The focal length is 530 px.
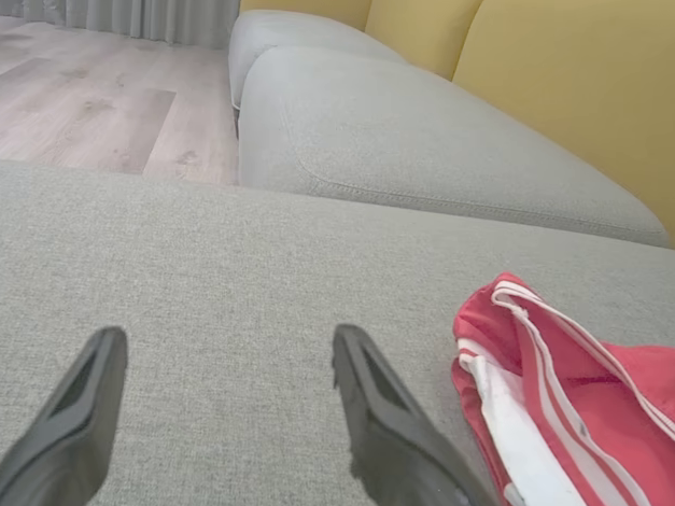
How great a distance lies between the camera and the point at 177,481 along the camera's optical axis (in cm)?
19.4

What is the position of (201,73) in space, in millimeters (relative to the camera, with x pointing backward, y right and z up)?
(-2723, -699, 927)

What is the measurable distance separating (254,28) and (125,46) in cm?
135.9

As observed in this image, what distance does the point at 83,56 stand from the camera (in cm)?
256.6

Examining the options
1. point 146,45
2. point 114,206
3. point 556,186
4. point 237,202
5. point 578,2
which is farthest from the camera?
point 146,45

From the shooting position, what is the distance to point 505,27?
4.889 ft

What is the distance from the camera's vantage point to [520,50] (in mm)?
1404

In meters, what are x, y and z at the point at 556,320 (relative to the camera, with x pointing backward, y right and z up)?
(-0.256, 0.095, -0.031)

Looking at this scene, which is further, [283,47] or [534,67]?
[283,47]

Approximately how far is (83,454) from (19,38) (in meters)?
3.341

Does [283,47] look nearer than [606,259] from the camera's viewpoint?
No

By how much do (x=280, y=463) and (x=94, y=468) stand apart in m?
0.152

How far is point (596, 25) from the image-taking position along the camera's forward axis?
3.769 ft

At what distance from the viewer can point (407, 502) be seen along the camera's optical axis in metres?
0.077

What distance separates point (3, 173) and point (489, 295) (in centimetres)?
38.1

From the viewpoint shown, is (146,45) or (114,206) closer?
(114,206)

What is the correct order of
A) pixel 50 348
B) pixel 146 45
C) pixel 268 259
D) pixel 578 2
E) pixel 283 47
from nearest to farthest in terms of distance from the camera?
pixel 50 348, pixel 268 259, pixel 578 2, pixel 283 47, pixel 146 45

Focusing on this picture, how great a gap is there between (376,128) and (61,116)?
133.3 centimetres

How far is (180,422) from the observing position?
217mm

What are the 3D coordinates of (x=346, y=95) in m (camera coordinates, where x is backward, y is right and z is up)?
(-1.012, 0.011, 0.286)

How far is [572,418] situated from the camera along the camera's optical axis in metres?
0.224

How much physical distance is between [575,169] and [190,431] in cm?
82.5

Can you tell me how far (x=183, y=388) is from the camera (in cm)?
23.4
